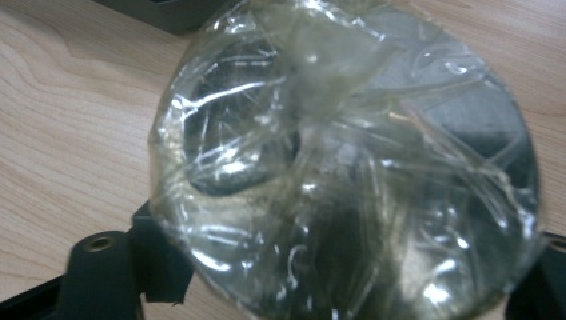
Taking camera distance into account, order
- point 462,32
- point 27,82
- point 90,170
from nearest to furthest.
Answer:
1. point 90,170
2. point 27,82
3. point 462,32

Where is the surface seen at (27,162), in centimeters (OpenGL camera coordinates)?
(-12.5, -0.1, -14.2)

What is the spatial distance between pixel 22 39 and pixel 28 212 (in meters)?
0.113

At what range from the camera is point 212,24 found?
17.2 centimetres

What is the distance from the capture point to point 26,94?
0.519ft

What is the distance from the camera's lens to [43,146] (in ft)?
0.477

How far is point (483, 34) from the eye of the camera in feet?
0.600

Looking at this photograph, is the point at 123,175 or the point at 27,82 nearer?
the point at 123,175

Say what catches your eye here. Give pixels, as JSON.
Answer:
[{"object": "round jar", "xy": [341, 166]}]

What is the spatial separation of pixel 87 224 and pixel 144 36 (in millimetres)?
115

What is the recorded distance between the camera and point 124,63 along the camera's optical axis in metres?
0.168

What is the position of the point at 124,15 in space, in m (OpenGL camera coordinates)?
(-0.100, 0.092, -0.182)

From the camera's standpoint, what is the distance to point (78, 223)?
13.0 cm

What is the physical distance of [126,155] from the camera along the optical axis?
145 millimetres

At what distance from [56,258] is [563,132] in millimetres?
256

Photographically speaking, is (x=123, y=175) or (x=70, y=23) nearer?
(x=123, y=175)

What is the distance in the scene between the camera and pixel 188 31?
0.173 meters

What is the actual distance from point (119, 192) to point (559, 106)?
238mm
